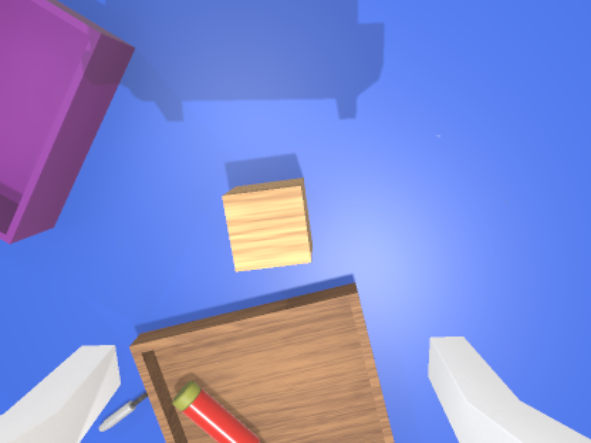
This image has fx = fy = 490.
Taking depth into account, what's the distance between the marker located at (222, 426) and the block located at (269, 225)? Use a full sentence. The marker located at (222, 426) and the block located at (269, 225) are 5.6 inches apart.
Need depth of the tray located at (274, 398) from the camera. Use a full sentence. The picture puts the tray located at (274, 398) at a depth of 12.6 inches.
How far from the camera would you say the marker located at (222, 426) is? Use a full sentence. The marker located at (222, 426) is at a depth of 12.1 inches.
From the camera's point of view, which is nearer: the block located at (269, 225) or the plug located at (121, 413)? Use a full sentence. In the comparison between the block located at (269, 225) and the plug located at (121, 413), the closer to the camera is the block.
Along the camera's optical axis, how much farther is pixel (304, 403) than pixel (98, 90)? Use a full sentence. In this image, pixel (304, 403) is behind pixel (98, 90) by roughly 1.9 inches.
Where along the depth axis is pixel (104, 244), counting from the camera? Use a full sentence. Relative to the camera, pixel (104, 244) sits at a depth of 12.2 inches.
Pixel (414, 305) is further than pixel (4, 239) by how much? Use a full sentence. The additional distance from the camera to pixel (414, 305), beyond pixel (4, 239), is 1.6 inches.
please estimate depth for pixel (209, 430)
Use a full sentence. The camera is separated from pixel (209, 430) by 12.1 inches.
